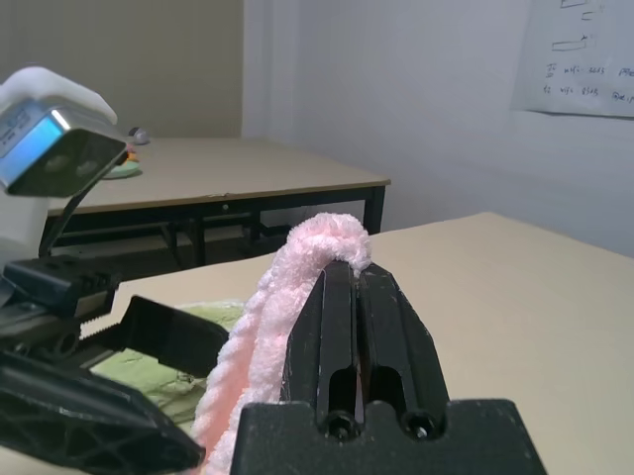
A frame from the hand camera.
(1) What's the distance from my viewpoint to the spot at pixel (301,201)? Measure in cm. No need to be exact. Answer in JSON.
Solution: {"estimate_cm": 118}
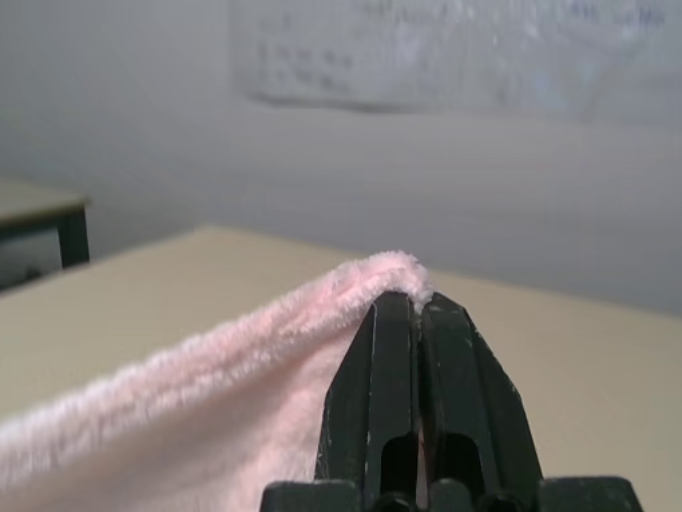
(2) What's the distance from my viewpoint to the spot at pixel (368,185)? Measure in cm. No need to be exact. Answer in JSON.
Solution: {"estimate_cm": 141}
